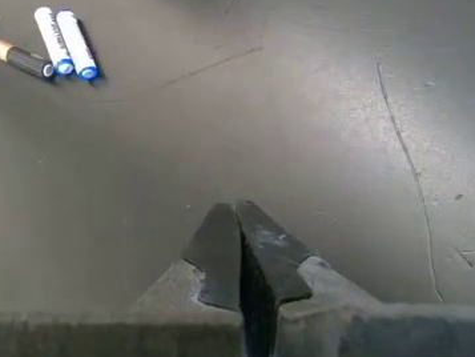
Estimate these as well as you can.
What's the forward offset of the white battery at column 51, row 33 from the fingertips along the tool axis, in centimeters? 14.3 centimeters
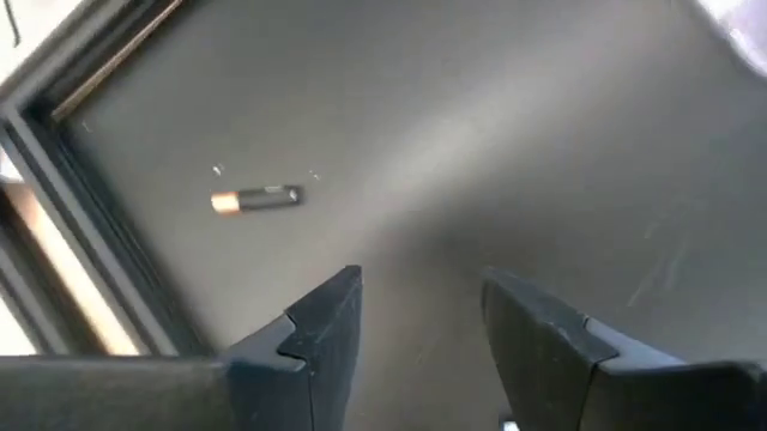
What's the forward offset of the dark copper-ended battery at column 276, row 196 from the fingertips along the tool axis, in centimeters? 10.6 centimeters
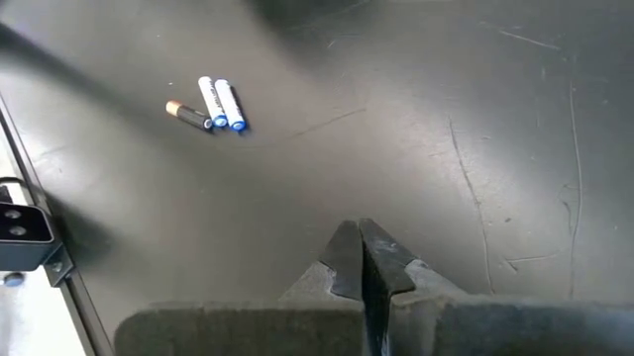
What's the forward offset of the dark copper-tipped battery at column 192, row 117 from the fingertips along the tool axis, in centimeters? 13.8 centimeters
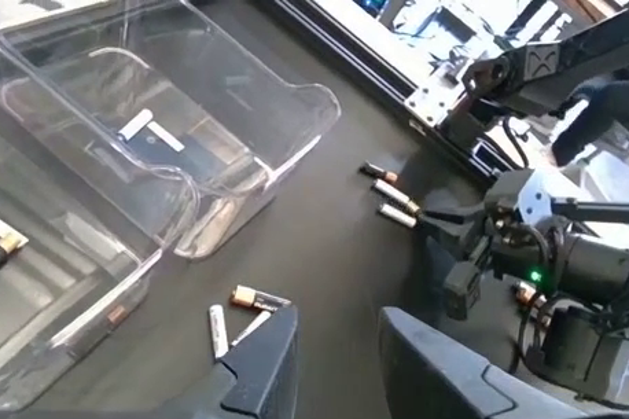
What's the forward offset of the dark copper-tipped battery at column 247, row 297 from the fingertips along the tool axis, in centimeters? 22.8 centimeters
